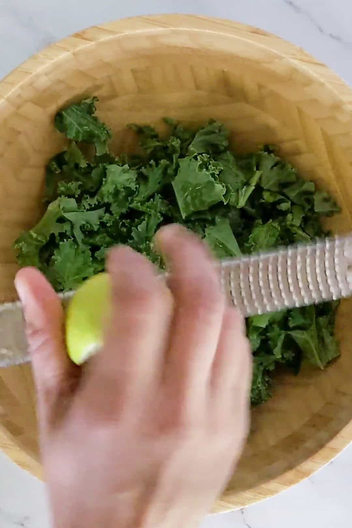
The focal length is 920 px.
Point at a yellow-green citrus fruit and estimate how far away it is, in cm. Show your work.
Pixel: (88, 317)
Edges: (76, 363), (99, 273)
Apparent span = sqrt((99 - 76)^2 + (363 - 273)^2) = 93 px
Real span: about 5.2 cm
Distance = focal length * real span / apparent span = 920 * 5.2 / 93 = 51.4 cm
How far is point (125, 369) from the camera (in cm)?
41.6
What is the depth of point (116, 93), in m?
0.703
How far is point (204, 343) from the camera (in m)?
0.428
